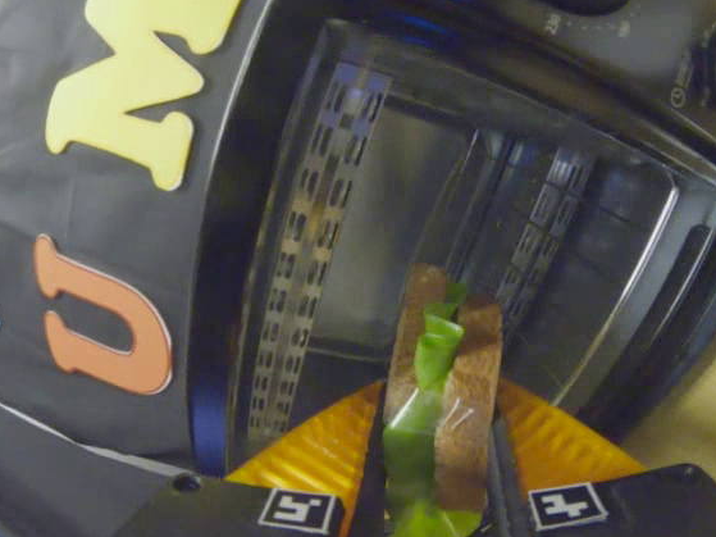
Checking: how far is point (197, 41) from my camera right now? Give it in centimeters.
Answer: 42.0 centimetres
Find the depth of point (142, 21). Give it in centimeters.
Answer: 40.2 centimetres
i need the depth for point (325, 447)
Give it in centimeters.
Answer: 10.1 centimetres
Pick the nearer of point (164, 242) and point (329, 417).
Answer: point (329, 417)
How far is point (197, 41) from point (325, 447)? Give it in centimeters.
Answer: 53.1 centimetres
